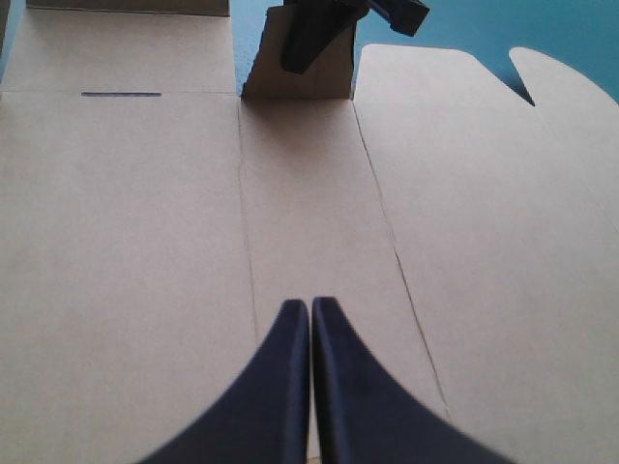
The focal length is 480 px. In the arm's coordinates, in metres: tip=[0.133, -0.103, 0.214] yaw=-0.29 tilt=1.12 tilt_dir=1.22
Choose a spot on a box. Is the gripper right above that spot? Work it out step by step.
Box: at (146, 222)
Going straight down, the gripper lands: below the image
Error right in the image ≈ -0.094 m
Error up in the image ≈ 0.166 m
Image right, in the arm's axes = (cos(yaw), sin(yaw)) = (cos(-0.29), sin(-0.29)) = (0.958, -0.286)
Image up, in the arm's axes = (-sin(yaw), cos(yaw)) = (0.286, 0.958)
Move = error right × image right + error up × image up = -0.094 × (0.958, -0.286) + 0.166 × (0.286, 0.958) = (-0.043, 0.186) m
New position = tip + move = (0.133, -0.103) + (-0.043, 0.186) = (0.090, 0.083) m
Distance to move = √((-0.043)² + 0.186²) = 0.191 m
Lined up (within 0.02 m)? 0.191 ≥ 0.02, so no
